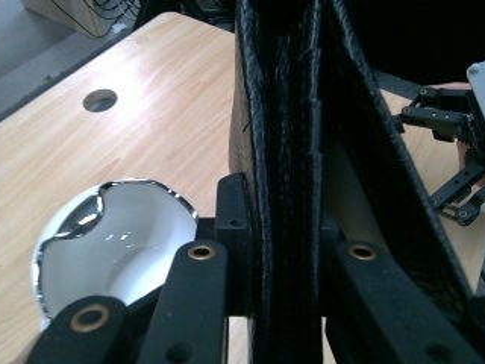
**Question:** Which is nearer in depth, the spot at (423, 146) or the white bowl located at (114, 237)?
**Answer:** white bowl located at (114, 237)

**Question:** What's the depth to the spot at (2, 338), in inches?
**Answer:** 11.4

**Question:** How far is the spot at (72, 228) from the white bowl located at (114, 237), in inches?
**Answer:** 3.0

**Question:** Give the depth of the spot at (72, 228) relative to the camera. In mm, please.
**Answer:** 225

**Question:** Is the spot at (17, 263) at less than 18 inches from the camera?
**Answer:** yes

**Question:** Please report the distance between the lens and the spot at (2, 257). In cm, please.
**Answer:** 33.4

